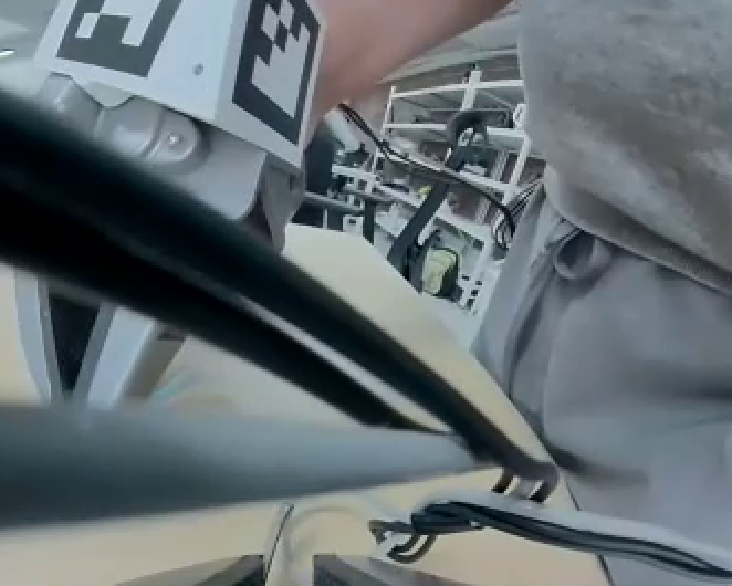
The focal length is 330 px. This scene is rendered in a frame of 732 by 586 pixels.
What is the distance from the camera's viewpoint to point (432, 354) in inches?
12.70

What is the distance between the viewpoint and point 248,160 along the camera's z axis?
12.0cm

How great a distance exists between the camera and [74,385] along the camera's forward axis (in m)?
0.10

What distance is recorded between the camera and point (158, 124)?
107 millimetres

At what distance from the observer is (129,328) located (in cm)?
10.7

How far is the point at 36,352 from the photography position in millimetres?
99
